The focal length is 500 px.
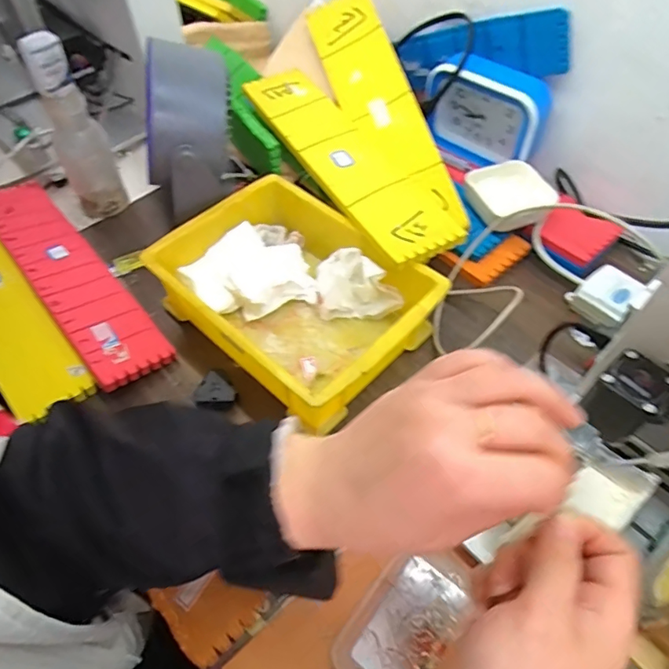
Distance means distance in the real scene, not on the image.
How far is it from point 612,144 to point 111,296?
0.548 m

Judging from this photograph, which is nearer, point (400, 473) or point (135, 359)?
point (400, 473)

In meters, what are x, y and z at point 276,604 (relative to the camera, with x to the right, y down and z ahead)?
(-0.043, 0.200, 0.367)

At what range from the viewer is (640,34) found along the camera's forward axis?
1.580ft

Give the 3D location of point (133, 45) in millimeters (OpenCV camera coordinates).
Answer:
(-267, -384, 670)

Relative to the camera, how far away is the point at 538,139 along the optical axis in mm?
583

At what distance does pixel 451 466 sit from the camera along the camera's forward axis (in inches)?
8.37

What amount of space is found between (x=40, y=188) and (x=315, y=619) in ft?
2.034

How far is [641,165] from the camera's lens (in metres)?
0.516

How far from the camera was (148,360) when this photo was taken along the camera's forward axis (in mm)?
478

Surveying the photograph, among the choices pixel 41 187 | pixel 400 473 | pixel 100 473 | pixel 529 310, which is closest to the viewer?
pixel 400 473

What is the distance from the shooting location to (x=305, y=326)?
509 mm

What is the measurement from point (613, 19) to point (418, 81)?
24.1cm

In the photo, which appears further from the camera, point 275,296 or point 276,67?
point 276,67

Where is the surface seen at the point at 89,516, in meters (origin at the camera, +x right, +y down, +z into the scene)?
(-0.118, 0.088, 0.238)

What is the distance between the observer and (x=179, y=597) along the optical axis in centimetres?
35.7

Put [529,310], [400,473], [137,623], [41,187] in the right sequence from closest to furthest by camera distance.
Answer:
[400,473], [137,623], [529,310], [41,187]

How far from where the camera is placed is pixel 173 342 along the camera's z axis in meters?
0.533

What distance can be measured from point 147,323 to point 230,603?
280 mm

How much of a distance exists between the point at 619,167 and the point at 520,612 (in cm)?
48.2

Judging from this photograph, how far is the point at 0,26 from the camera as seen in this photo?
0.712m

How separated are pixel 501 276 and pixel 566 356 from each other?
4.93 inches
